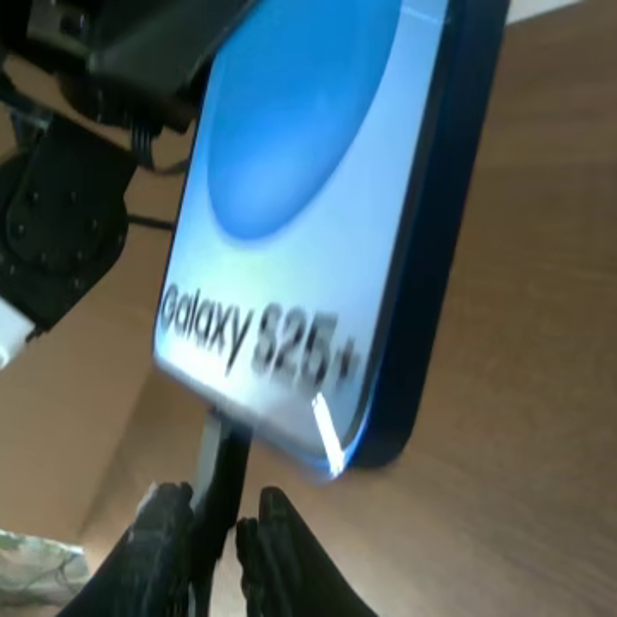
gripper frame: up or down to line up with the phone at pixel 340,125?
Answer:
up
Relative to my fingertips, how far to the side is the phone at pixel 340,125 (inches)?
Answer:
right: 0.6 in
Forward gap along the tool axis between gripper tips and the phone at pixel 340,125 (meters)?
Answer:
0.007 m
